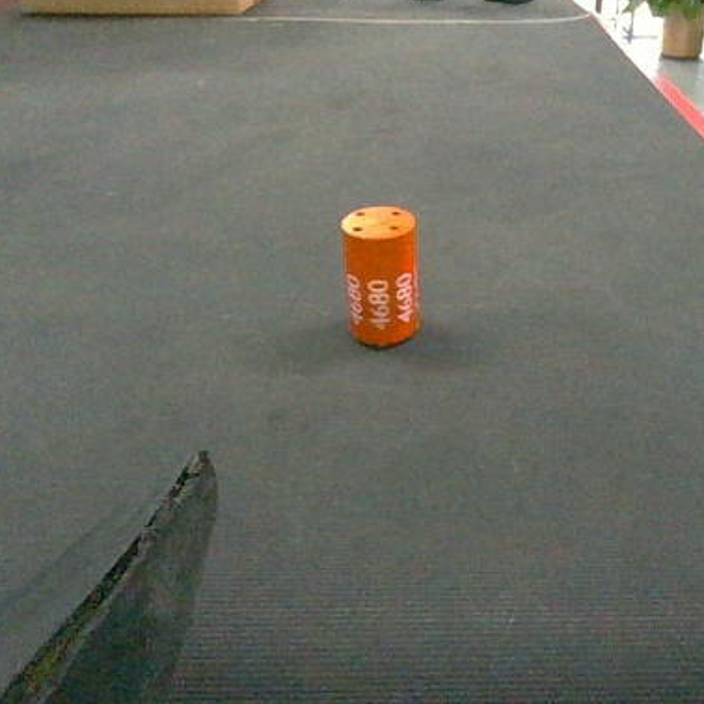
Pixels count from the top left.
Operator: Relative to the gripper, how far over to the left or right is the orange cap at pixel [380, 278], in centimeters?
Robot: Should be 5.5 cm left.
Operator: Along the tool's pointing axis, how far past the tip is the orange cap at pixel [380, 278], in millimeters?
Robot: Still 304 mm.
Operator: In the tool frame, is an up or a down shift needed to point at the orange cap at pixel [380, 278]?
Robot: It's down.
